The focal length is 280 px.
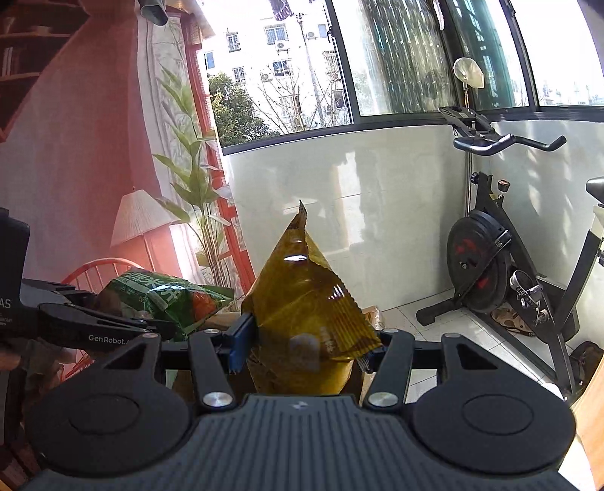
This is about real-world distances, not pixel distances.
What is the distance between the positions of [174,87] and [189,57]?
201 millimetres

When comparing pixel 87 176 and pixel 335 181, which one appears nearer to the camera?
pixel 87 176

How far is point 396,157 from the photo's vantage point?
129.0 cm

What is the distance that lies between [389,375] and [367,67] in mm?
1623

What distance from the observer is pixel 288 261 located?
0.132 m

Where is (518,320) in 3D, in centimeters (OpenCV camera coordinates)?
(105.0, 33.0, 102.0)

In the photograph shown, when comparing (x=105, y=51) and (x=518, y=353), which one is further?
(x=518, y=353)

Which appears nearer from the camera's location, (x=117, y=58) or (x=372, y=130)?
(x=117, y=58)

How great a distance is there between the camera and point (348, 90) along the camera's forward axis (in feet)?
4.166

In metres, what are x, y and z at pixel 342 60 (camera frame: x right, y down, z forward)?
(0.227, -0.996, 1.215)

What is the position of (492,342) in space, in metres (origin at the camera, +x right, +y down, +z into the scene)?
(0.906, 0.425, 1.044)

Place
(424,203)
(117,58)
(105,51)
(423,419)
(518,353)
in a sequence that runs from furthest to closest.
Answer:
(424,203), (518,353), (117,58), (105,51), (423,419)

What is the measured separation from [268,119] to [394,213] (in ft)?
2.597

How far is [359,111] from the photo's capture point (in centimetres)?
132.1

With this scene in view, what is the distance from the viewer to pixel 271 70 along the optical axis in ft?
3.965

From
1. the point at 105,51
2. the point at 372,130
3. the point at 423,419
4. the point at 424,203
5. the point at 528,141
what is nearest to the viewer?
the point at 423,419

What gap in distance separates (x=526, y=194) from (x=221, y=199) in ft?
4.510

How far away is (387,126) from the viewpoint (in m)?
1.255

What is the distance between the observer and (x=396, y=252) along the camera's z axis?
1444 mm

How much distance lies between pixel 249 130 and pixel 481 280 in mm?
1315

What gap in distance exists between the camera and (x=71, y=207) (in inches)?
18.96

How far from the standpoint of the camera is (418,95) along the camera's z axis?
4.406ft

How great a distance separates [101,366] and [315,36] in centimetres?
160.8
